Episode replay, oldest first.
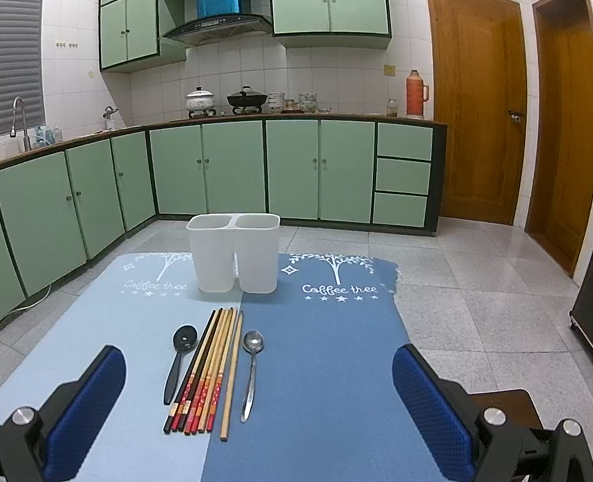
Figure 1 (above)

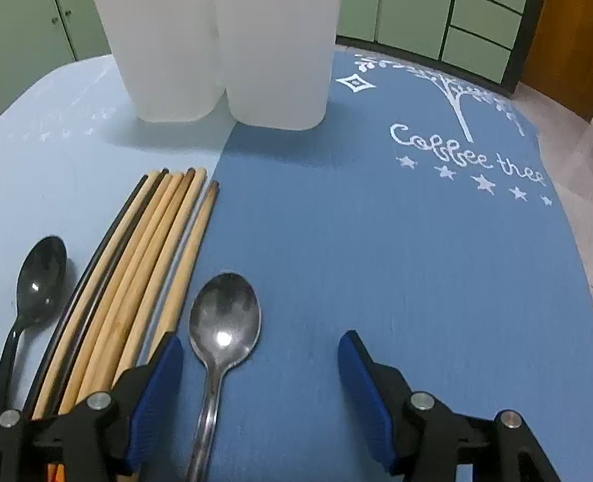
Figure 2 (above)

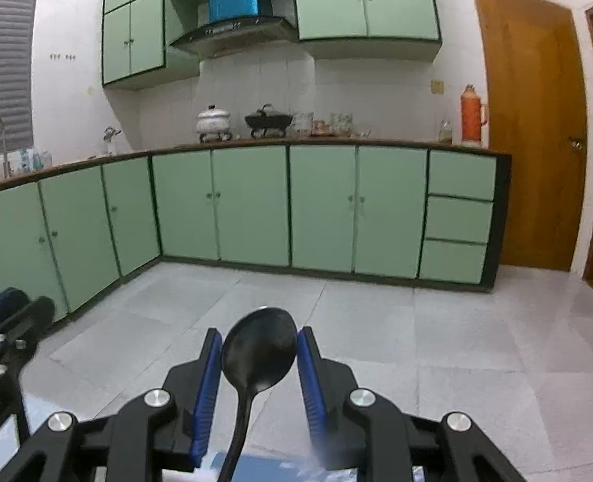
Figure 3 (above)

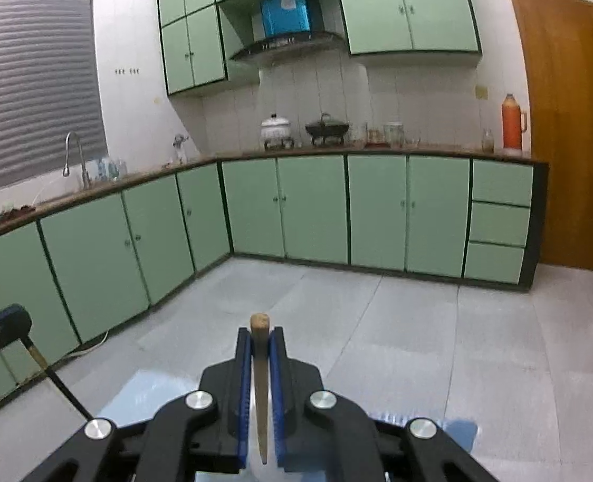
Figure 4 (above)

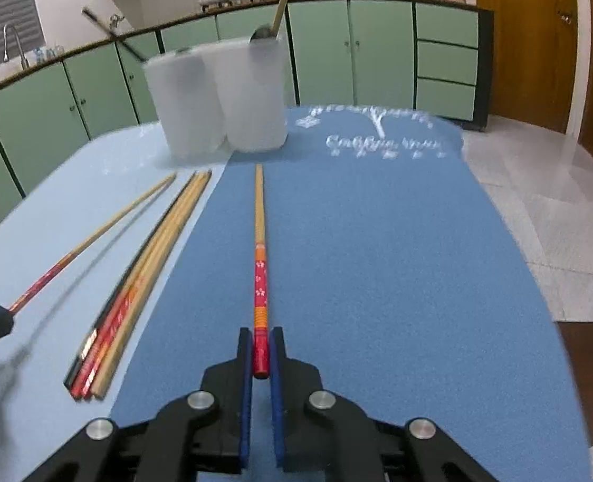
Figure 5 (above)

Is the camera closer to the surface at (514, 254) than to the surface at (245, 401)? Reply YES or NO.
NO
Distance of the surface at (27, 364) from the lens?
5.7 inches
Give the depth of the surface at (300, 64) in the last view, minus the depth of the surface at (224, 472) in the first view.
60.6 inches
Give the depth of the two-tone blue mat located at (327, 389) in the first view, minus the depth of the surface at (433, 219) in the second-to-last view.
-54.5 inches
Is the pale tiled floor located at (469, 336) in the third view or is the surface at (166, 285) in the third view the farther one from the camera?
the surface at (166, 285) in the third view
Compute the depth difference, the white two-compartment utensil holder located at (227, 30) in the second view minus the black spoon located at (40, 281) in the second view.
1.5 inches
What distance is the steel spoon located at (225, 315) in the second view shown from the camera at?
4.6 inches
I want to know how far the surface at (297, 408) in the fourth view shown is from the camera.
3.0 inches
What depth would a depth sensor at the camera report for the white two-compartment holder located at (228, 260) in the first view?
21.0 inches
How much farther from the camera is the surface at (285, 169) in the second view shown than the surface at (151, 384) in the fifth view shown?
1.5 inches
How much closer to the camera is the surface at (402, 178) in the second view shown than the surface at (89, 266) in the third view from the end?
51.0 inches
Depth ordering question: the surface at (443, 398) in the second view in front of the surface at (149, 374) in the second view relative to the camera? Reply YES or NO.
NO
